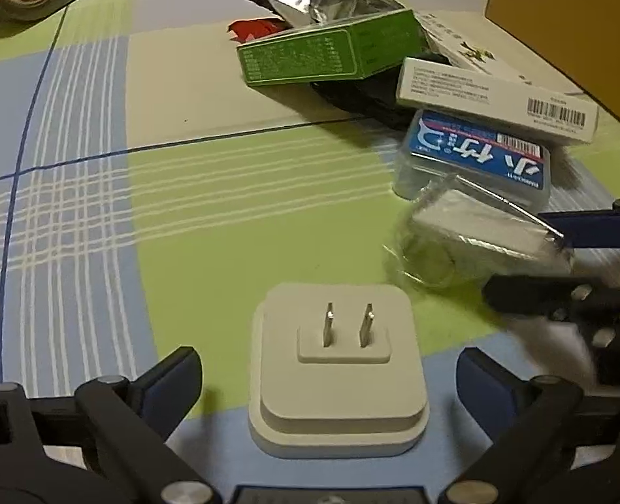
Checking point (x=272, y=189) against point (x=268, y=26), the one with less depth is point (x=272, y=189).
Checking point (x=184, y=331) against point (x=149, y=431), the one with less depth is point (x=149, y=431).
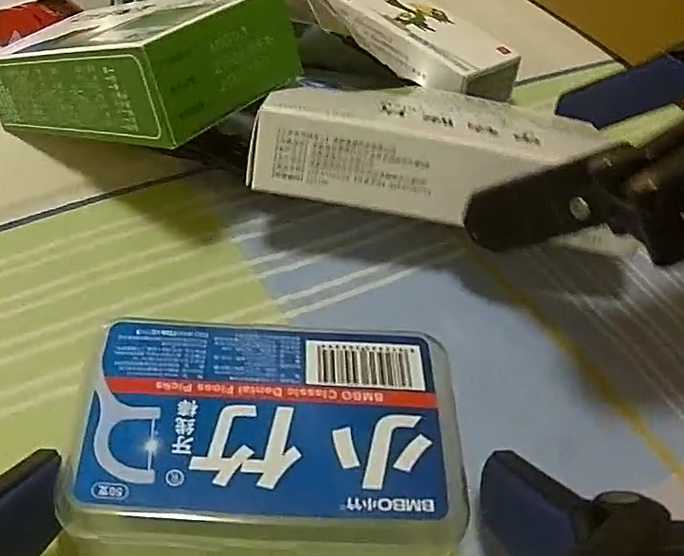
Checking point (x=362, y=406) against point (x=37, y=338), the one with less depth is point (x=362, y=406).
Checking point (x=410, y=442) against point (x=484, y=166), the one with less depth is point (x=410, y=442).
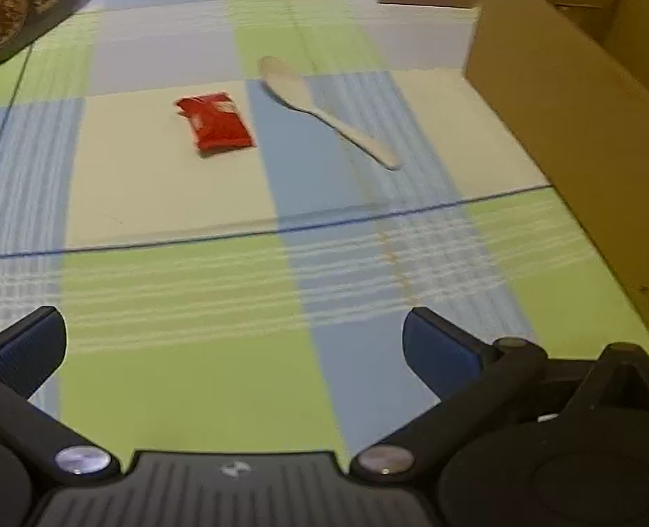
Checking point (x=639, y=53) against point (x=245, y=118), the one with less depth is point (x=245, y=118).
Checking point (x=122, y=280) against point (x=139, y=25), the one with less depth is point (x=122, y=280).
